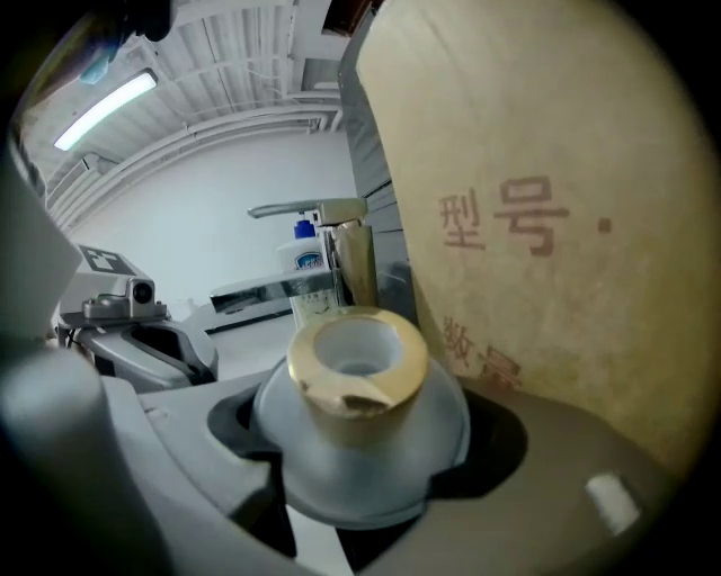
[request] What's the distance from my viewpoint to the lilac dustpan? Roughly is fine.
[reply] The camera can't see the lilac dustpan from here.
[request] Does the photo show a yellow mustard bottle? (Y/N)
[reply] N.
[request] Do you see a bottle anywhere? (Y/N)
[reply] Y.
